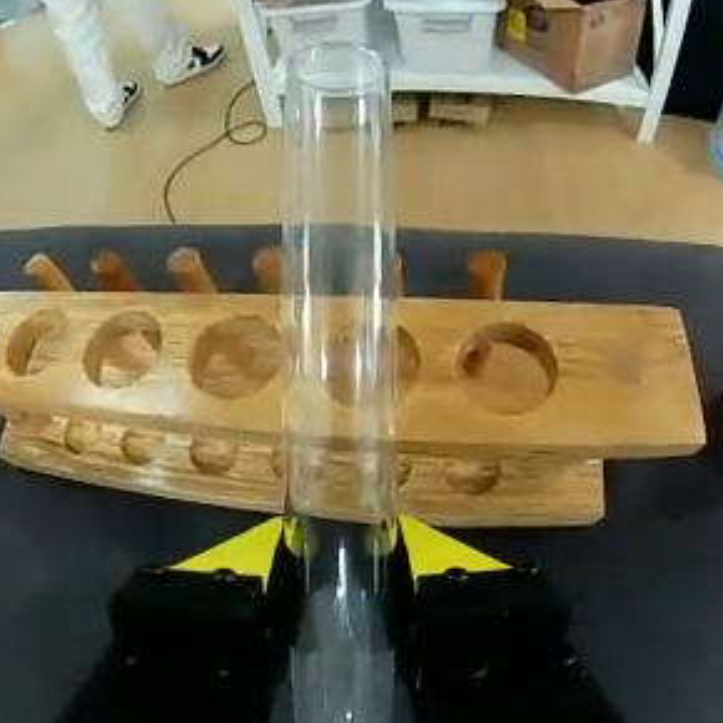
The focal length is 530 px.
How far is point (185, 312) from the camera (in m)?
0.125
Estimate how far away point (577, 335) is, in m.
0.109
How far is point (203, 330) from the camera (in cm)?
12.1
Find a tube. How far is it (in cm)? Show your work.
Position in the image: (335, 305)
Edges: (282, 466), (395, 466)
Size in pixels = 395 - 282 = 113 px
Real size ~ 2.2 cm
Distance from the camera = focal length * real size / size in pixels = 530 * 2.2 / 113 = 10.3 cm
